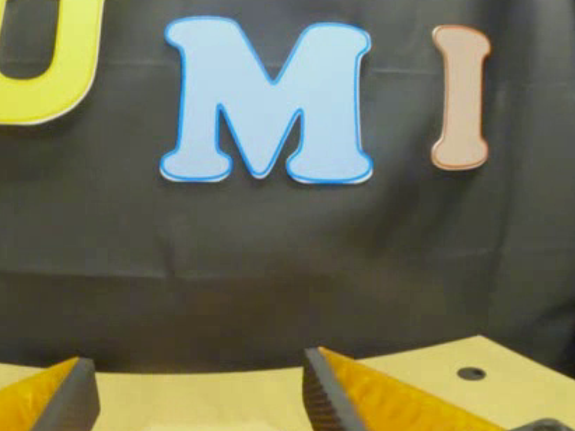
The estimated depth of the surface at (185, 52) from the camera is 73.5 centimetres.
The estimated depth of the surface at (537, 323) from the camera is 99.0 centimetres.
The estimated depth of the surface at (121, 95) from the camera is 71.9 centimetres.
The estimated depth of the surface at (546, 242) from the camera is 95.6 centimetres.
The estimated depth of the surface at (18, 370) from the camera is 62.4 centimetres.
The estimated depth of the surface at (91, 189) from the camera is 72.1 centimetres.
